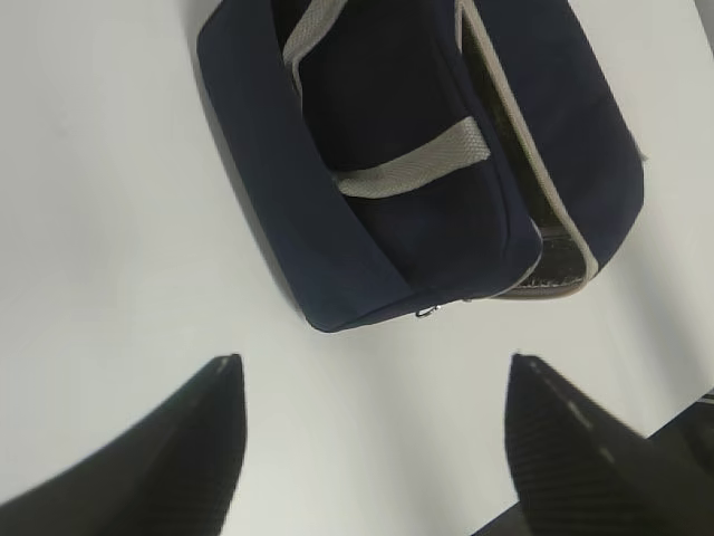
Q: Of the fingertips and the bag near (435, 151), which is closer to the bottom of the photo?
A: The fingertips.
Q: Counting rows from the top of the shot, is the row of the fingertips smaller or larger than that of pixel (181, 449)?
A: Smaller.
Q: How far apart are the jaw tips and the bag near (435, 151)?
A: About 6.5 inches.
